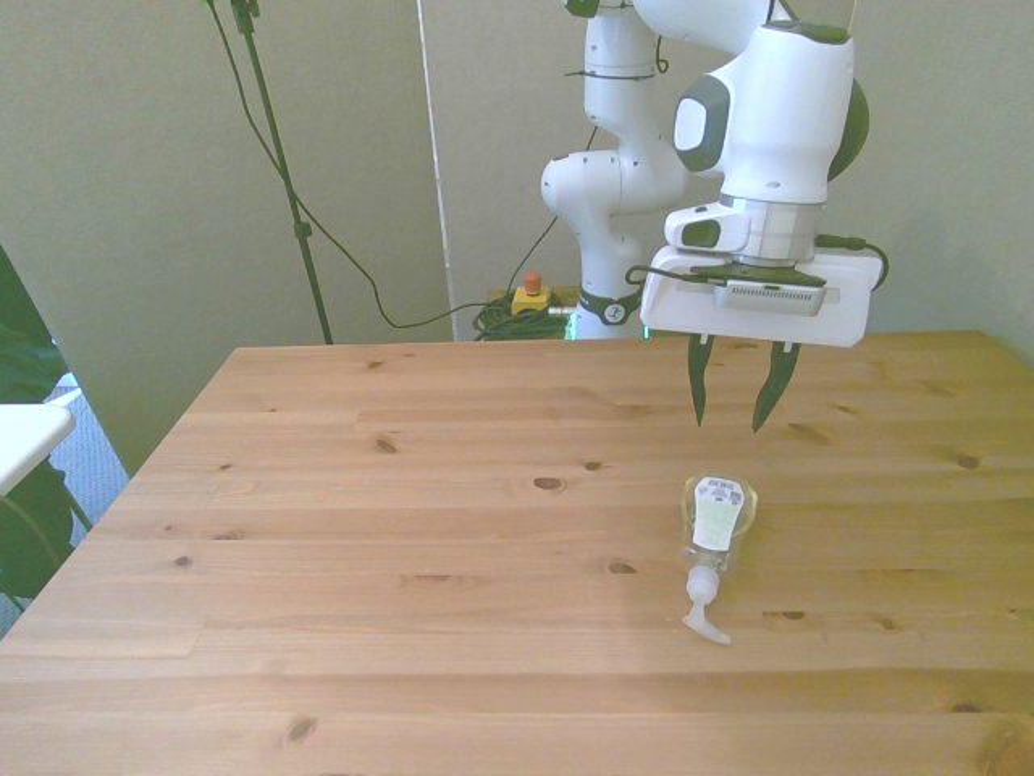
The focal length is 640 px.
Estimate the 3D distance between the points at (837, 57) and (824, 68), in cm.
1.3
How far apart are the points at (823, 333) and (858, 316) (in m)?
0.03
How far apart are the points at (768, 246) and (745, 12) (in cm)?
30.8
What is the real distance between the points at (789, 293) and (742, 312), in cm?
4.2
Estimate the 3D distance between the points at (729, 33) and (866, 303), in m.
0.34
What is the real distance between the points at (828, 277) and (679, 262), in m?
0.13
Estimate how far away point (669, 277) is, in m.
0.57
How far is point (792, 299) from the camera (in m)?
0.56
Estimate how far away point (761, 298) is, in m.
0.57
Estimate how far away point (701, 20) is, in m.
0.68
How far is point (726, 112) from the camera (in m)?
0.54
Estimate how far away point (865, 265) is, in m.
0.56
